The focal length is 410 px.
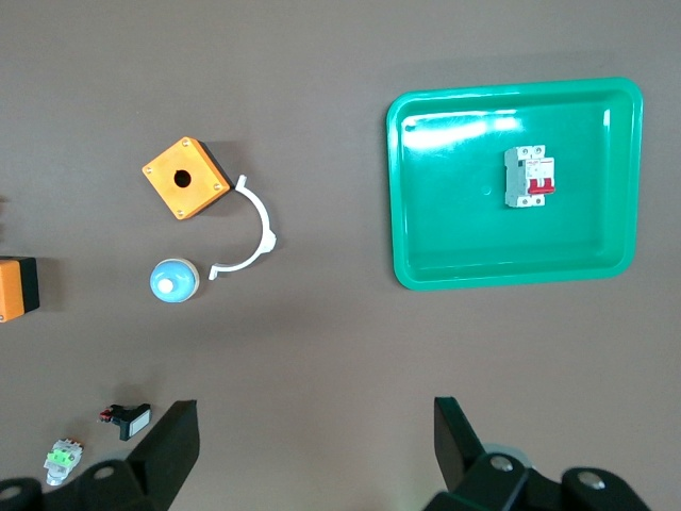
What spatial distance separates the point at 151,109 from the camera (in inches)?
21.70

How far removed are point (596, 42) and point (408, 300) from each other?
1.401ft

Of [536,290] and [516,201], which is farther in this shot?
[536,290]

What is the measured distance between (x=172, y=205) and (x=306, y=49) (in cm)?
26.8

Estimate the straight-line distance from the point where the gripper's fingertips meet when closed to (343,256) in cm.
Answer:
43.0

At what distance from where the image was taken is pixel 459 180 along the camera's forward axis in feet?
1.871

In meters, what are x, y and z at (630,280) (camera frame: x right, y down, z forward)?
(0.421, 0.034, 0.597)

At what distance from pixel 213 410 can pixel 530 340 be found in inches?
19.41

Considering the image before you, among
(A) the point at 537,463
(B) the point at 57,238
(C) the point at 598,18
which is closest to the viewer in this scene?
(C) the point at 598,18

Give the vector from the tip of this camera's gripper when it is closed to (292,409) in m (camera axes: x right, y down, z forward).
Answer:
(-0.067, 0.174, 0.468)

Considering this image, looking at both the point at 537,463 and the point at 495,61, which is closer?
the point at 495,61

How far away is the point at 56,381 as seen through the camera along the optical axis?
2.039 ft

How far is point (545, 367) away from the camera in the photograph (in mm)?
621

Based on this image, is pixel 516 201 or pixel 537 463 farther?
pixel 537 463

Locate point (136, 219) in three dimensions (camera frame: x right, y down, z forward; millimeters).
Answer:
(-291, -53, 578)

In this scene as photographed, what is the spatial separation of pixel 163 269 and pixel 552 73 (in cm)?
58.7

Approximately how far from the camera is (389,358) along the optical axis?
617 millimetres

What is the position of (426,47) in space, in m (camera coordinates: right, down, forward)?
(0.110, -0.276, 0.539)

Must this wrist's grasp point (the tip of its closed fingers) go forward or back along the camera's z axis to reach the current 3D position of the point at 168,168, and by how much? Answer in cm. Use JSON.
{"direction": "forward", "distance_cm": 34.1}

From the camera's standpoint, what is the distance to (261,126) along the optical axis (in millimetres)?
556

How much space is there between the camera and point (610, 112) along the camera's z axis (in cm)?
55.1

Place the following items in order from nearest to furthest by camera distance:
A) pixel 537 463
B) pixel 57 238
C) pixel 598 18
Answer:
pixel 598 18 < pixel 57 238 < pixel 537 463

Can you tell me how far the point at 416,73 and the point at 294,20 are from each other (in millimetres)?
174

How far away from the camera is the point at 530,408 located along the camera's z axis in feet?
2.077

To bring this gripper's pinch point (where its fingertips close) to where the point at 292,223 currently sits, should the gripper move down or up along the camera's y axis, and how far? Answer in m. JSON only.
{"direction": "up", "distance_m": 0.108}

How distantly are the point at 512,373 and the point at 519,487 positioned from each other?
58.1cm

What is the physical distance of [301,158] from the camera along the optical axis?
564 mm
